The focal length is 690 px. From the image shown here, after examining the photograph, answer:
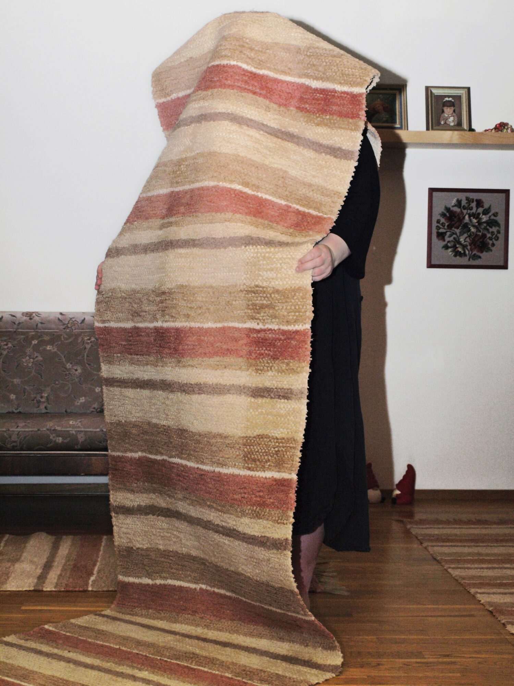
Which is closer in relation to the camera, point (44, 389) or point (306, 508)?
point (306, 508)

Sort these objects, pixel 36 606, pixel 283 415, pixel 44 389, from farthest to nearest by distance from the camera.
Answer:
pixel 44 389 → pixel 36 606 → pixel 283 415

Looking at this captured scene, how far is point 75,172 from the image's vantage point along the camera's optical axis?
324cm

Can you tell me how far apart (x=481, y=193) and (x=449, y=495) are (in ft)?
4.96

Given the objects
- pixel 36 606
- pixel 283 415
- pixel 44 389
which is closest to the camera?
pixel 283 415

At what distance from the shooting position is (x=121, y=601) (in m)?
1.84

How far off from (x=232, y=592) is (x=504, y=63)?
2.91 m

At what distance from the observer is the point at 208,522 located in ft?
5.47

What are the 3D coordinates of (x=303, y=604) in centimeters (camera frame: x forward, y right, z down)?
(155, 11, 59)

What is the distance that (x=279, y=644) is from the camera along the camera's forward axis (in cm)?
158

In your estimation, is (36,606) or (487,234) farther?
(487,234)

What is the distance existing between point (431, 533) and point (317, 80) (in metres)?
1.86

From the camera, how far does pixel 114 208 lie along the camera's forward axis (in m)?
3.28

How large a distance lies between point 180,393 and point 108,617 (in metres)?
0.61

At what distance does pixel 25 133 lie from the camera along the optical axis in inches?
126

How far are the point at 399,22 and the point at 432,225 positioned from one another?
3.24 feet

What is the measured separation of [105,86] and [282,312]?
2147 mm

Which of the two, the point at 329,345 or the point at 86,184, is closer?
the point at 329,345

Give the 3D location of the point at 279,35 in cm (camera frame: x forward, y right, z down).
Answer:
(177, 6, -79)

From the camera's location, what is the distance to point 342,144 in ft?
5.55

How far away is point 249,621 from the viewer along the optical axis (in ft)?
5.43

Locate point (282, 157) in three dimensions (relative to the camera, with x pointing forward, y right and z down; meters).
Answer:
(1.70, 0.06, -0.46)

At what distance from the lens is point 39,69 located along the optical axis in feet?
10.4
